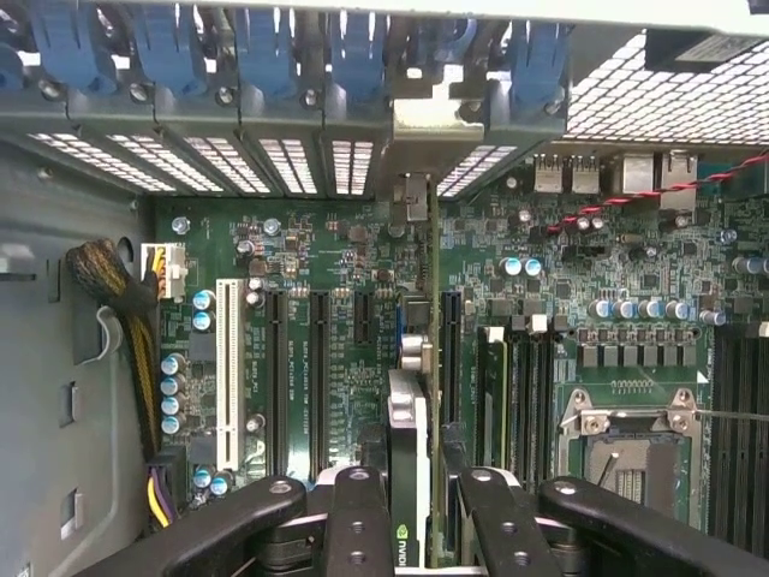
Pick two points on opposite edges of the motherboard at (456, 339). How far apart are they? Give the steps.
Real size ≈ 27.5 cm
Edge pixels: (159, 326), (713, 351)
Apparent size = √((713 − 159)² + (351 − 326)²) = 555 px
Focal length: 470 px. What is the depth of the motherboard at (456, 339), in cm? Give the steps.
Distance = focal length × real size ÷ apparent size = 470 × 27.5 ÷ 555 = 23.3 cm
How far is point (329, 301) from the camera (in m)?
0.22
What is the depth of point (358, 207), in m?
0.23
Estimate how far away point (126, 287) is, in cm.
15.7
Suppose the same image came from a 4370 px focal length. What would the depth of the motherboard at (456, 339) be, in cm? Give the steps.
Distance = focal length × real size ÷ apparent size = 4370 × 27.5 ÷ 555 = 216.5 cm
